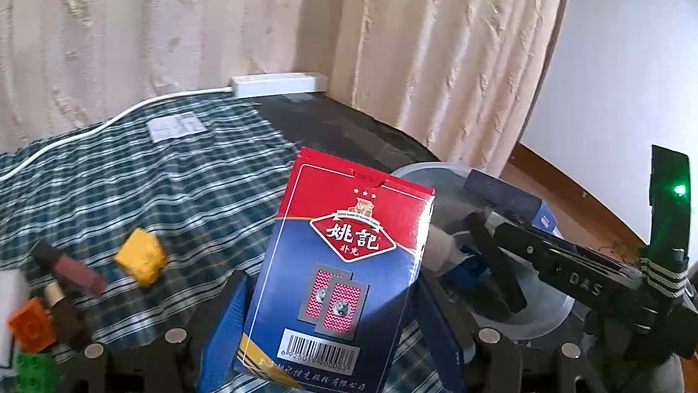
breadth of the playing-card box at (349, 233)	5.4 cm
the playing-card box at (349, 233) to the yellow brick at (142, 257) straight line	16.1 cm
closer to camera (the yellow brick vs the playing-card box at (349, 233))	The playing-card box
